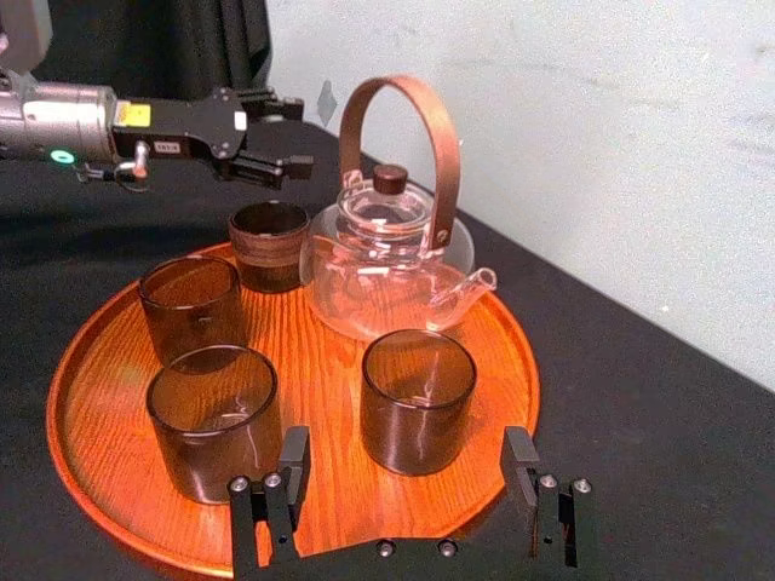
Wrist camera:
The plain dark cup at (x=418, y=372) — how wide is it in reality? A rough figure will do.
6 centimeters

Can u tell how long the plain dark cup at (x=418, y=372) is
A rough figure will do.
9 centimeters

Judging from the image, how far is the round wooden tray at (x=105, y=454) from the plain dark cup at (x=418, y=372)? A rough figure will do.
19 centimeters

